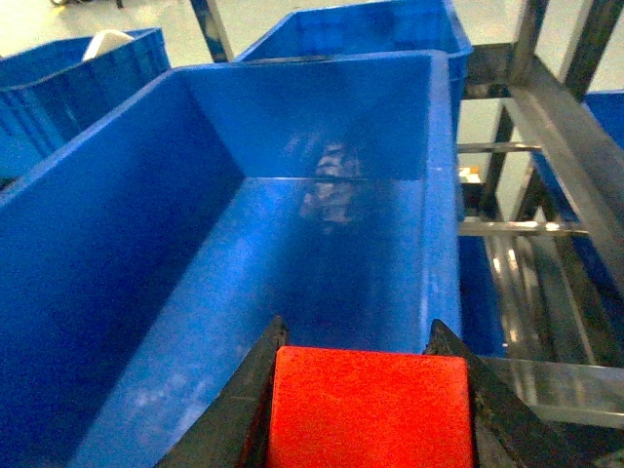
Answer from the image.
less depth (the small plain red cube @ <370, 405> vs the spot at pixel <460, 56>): small plain red cube @ <370, 405>
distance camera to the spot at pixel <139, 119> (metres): 0.45
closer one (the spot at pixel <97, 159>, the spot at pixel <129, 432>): spot at pixel <129, 432>
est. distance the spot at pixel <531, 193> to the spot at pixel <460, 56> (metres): 0.72
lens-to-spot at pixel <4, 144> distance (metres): 0.69
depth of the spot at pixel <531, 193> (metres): 1.05
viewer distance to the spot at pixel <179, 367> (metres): 0.37
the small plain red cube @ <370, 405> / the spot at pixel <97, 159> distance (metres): 0.41
